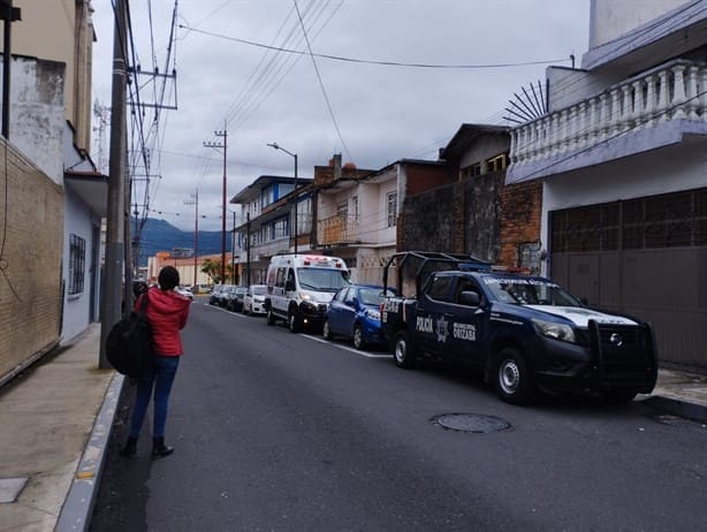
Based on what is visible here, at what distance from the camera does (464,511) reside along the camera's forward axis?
490 cm

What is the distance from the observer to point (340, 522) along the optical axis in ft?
15.3

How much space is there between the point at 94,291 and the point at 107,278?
12.2 metres

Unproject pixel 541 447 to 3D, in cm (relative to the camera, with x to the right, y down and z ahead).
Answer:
(189, 182, 675)

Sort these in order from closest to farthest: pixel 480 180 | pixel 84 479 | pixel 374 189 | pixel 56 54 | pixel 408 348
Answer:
1. pixel 84 479
2. pixel 408 348
3. pixel 56 54
4. pixel 480 180
5. pixel 374 189

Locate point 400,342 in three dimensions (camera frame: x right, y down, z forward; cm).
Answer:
(87, 142, 1248)

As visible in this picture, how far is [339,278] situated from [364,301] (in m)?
6.14

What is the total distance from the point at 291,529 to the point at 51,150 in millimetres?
10570

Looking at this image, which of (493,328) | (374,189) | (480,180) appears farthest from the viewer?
(374,189)

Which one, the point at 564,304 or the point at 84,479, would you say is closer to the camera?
the point at 84,479

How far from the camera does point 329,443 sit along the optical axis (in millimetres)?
6762

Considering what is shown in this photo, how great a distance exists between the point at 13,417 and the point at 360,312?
9.36 meters

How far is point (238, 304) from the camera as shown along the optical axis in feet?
118

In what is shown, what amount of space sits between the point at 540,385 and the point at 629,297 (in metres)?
5.72

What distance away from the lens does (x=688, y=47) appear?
13.8 metres

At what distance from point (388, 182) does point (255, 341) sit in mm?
13551

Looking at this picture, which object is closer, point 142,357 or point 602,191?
point 142,357

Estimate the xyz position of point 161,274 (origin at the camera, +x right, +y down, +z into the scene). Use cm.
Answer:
(-175, 8, 612)

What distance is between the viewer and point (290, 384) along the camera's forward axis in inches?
407

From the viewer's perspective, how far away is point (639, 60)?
49.2 feet

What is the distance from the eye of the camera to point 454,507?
4988mm

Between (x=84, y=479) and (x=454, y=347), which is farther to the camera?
(x=454, y=347)

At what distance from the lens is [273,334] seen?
19.7 metres
